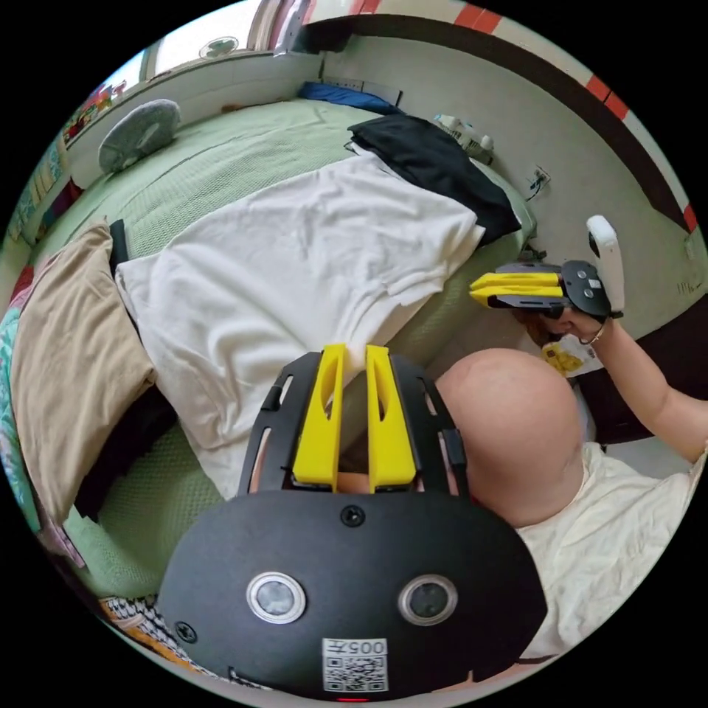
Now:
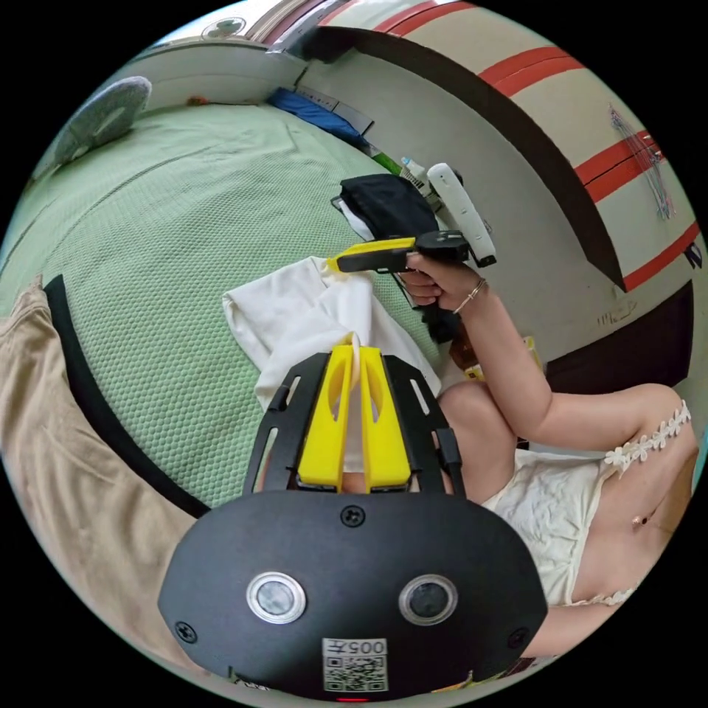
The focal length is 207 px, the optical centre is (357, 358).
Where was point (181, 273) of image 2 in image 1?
[204, 203]
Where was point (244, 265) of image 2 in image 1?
[253, 192]
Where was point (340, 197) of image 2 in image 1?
[351, 140]
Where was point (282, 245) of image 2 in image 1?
[289, 177]
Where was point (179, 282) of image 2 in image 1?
[202, 208]
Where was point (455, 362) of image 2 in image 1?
[530, 335]
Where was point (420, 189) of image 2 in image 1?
[459, 141]
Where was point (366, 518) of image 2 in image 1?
on the gripper
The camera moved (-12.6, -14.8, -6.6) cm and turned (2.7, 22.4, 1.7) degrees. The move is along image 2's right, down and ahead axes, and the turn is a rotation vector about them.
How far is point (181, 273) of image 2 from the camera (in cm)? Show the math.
Same point in image 1: (204, 203)
Lens distortion: too large to triangulate
Estimated depth: about 20.1 cm
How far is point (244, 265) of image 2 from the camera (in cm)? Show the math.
Same point in image 1: (253, 192)
Lens distortion: too large to triangulate
Estimated depth: about 26.2 cm
